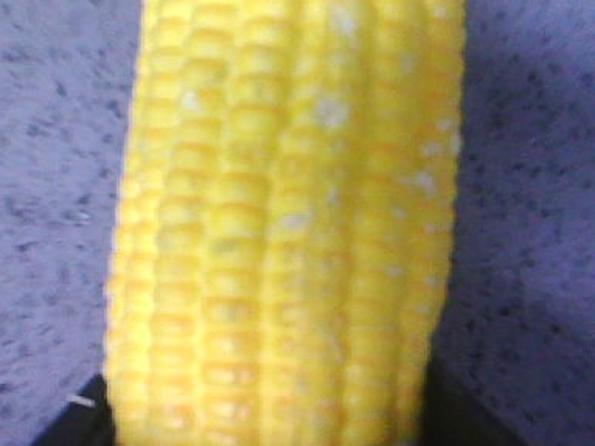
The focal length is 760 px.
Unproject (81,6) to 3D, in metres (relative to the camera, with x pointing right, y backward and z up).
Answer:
(-0.047, -0.165, 0.047)

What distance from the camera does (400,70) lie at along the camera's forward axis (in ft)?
0.303

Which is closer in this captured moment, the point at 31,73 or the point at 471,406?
the point at 471,406

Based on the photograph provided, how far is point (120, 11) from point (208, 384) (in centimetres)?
10.6

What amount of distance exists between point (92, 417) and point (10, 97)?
0.095 metres

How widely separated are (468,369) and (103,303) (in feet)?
0.245

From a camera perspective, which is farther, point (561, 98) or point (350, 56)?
point (561, 98)

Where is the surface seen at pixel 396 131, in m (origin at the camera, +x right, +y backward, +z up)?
(0.012, -0.092, 0.011)

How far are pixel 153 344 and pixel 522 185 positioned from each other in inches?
3.92

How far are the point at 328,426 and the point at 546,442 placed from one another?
0.083 metres

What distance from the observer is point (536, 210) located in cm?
16.1

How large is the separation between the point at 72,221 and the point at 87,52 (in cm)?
3.7

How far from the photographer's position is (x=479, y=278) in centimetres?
15.8

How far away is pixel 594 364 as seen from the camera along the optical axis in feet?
0.513

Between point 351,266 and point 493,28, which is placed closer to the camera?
point 351,266

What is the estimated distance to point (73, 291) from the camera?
155mm

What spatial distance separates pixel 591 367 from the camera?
0.156 metres

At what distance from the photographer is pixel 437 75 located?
9.6cm

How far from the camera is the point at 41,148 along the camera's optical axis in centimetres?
16.0

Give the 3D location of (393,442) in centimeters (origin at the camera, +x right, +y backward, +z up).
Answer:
(1.1, -9.0, -2.5)

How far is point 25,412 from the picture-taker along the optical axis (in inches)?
5.96
